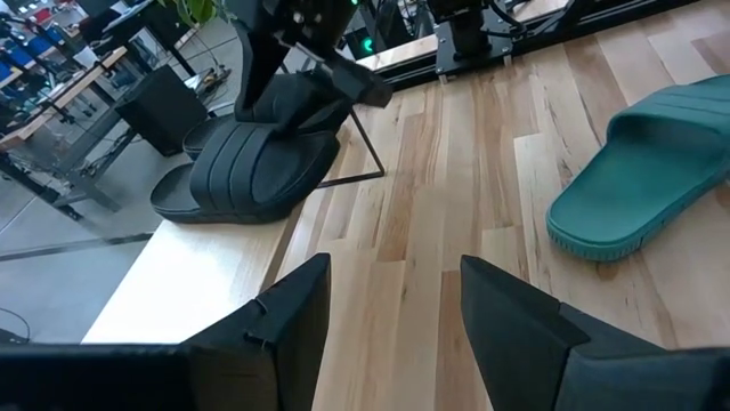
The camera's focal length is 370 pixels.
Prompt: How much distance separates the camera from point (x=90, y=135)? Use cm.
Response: Close to 313.7 centimetres.

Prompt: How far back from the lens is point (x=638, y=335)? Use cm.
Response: 29.6 centimetres from the camera.

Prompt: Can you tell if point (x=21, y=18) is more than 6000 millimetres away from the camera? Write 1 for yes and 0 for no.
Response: 0

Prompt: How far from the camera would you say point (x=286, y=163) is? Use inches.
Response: Approximately 13.1 inches.

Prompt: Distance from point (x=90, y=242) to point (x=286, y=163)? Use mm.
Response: About 3425 millimetres.

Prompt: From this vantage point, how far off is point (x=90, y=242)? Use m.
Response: 2.963 metres, roughly.

